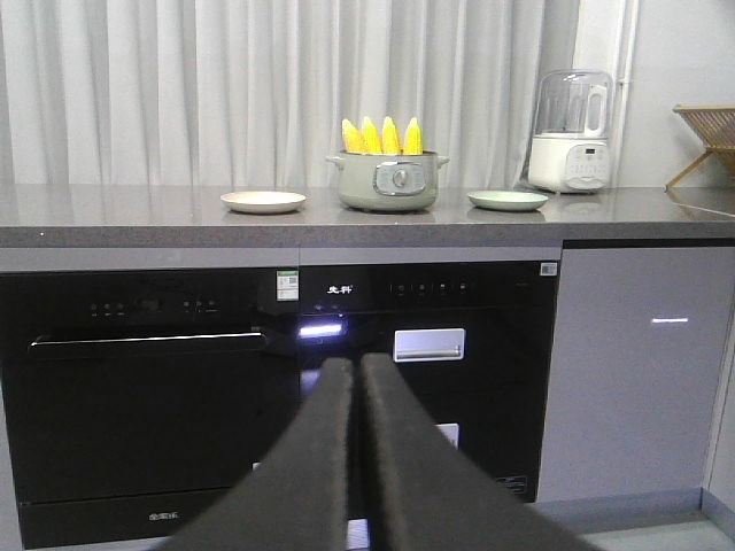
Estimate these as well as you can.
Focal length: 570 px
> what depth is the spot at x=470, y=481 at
73 millimetres.
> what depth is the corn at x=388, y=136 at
1442 millimetres.
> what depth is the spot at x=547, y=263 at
1283 millimetres.
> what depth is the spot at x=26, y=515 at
1203 millimetres.
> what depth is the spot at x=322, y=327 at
1226 millimetres.
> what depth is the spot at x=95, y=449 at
1193 millimetres.
